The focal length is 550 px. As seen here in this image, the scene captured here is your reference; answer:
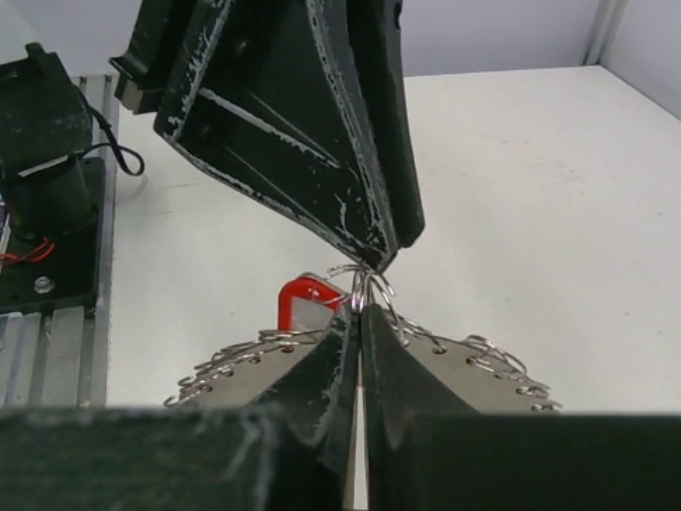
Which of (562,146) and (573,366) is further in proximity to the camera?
(562,146)

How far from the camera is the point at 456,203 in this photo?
1.761ft

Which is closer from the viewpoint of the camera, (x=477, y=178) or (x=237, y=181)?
(x=237, y=181)

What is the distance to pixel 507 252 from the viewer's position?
1.591 feet

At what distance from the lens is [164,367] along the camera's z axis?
0.382m

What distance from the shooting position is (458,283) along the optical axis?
0.453 metres

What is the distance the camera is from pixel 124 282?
44.2cm

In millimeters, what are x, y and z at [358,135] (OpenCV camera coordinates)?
(5, -36, 163)

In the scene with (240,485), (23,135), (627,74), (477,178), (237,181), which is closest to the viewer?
(240,485)

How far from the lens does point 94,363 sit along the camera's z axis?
385mm

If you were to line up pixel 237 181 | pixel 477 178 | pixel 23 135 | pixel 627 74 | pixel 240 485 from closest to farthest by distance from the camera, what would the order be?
1. pixel 240 485
2. pixel 237 181
3. pixel 23 135
4. pixel 477 178
5. pixel 627 74

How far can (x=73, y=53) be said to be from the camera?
0.688m

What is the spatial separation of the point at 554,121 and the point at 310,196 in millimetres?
591

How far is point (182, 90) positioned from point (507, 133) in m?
0.549

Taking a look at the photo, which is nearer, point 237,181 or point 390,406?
point 390,406

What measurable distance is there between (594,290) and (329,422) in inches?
17.21

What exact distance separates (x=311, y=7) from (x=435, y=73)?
2.421ft

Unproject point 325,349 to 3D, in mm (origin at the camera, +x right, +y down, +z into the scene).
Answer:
(-3, 18, 108)

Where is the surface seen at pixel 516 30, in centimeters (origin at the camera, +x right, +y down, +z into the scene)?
(27.0, -34.6, 81.7)

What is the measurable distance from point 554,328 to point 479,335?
2.44 inches

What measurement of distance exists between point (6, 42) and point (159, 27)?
0.292 m

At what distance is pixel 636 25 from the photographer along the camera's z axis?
778mm

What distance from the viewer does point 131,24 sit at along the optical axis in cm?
68.2
